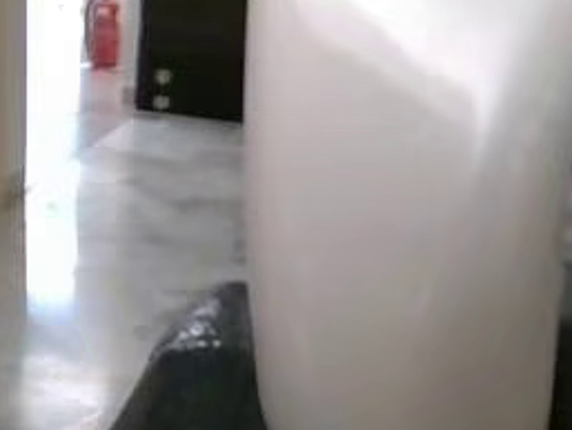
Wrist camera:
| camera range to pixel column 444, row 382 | 5.7 cm |
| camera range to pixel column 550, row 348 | 5.9 cm |
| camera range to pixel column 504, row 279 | 5.7 cm |
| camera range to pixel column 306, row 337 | 5.9 cm |
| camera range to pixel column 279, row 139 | 6.1 cm |
